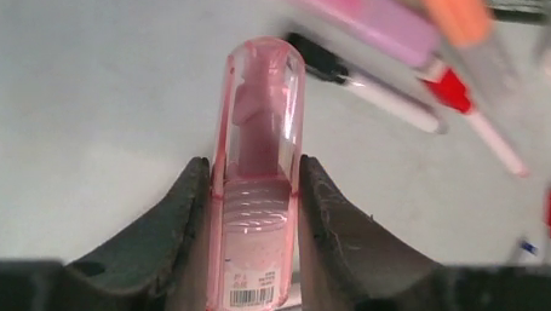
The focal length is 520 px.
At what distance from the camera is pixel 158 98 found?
19.7 centimetres

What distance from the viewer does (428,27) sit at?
0.231m

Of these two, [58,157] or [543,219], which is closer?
[58,157]

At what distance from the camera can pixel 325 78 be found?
0.729 ft

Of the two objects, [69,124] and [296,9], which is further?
[296,9]

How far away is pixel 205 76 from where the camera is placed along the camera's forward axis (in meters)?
0.204

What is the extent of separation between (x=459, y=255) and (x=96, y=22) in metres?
0.244

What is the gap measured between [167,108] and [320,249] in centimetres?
12.9

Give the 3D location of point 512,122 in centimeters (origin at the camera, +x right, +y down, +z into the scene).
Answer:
(14.1, -2.0, 31.0)

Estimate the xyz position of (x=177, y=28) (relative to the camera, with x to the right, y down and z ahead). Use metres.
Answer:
(-0.037, -0.048, 0.193)

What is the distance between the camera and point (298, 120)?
136 millimetres

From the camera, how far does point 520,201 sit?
0.333 metres

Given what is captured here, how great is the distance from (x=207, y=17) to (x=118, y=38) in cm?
3.6

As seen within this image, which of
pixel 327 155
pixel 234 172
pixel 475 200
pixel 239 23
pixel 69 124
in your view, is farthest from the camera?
pixel 475 200

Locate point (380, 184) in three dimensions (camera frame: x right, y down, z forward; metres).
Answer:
(0.053, 0.014, 0.268)

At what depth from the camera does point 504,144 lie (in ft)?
0.976

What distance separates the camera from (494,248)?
1.087 feet

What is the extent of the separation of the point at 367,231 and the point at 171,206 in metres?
0.038

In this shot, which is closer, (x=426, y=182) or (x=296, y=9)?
(x=296, y=9)

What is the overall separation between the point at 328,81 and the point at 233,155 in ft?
0.338

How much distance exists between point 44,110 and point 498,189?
0.259 meters

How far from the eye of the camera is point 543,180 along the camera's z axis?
340 millimetres

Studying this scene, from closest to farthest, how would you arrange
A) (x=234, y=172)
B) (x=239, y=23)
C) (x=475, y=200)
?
(x=234, y=172), (x=239, y=23), (x=475, y=200)
